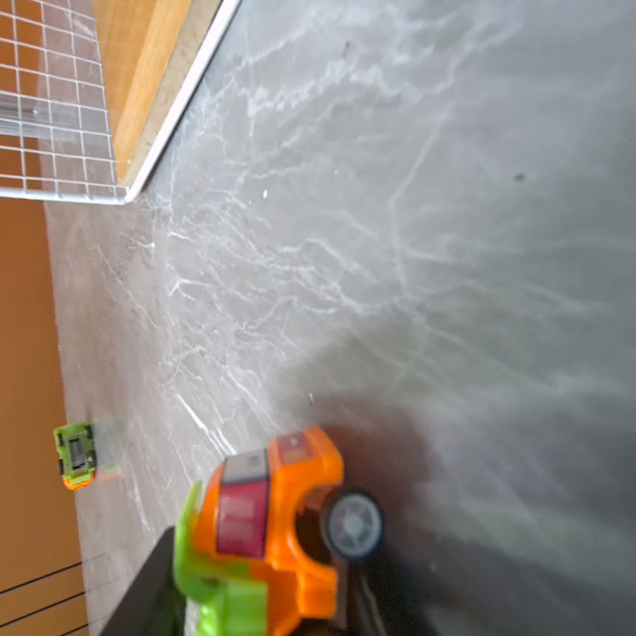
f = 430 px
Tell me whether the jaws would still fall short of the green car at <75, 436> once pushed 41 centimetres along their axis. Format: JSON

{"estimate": false}

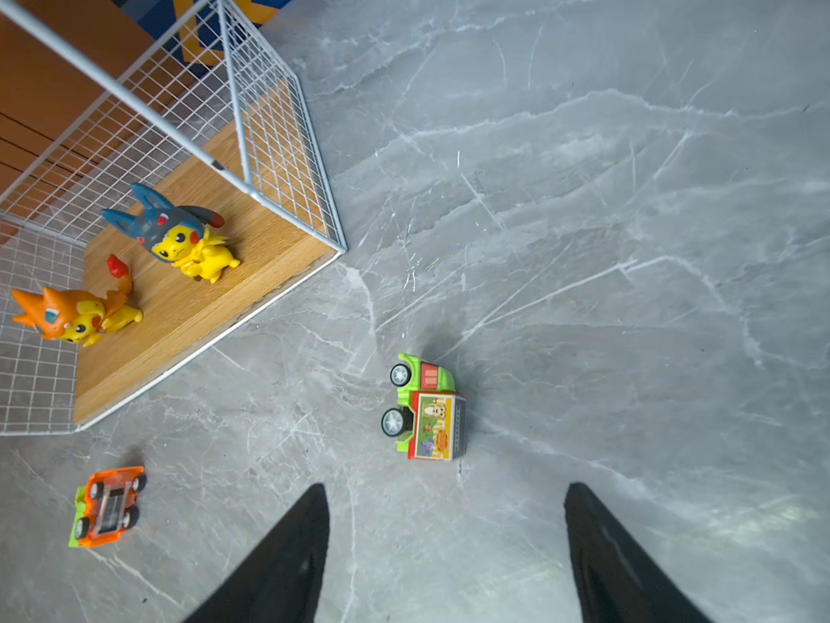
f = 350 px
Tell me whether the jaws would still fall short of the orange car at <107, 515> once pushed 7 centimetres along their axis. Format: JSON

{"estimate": true}

